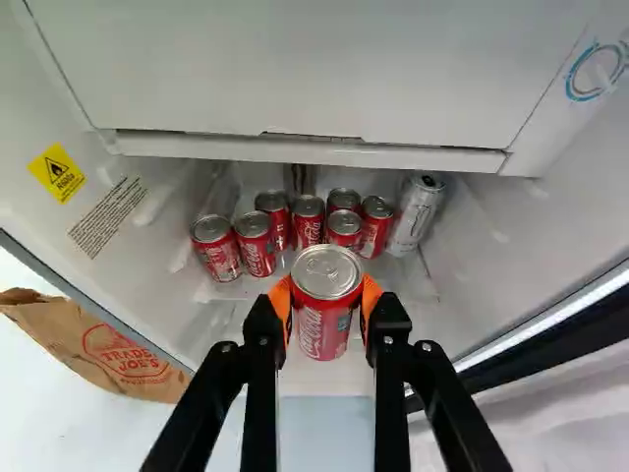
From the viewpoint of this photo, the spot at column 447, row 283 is 36.7 cm away.
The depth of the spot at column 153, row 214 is 25.9 cm.
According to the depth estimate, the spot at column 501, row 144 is 19.3 cm from the camera.
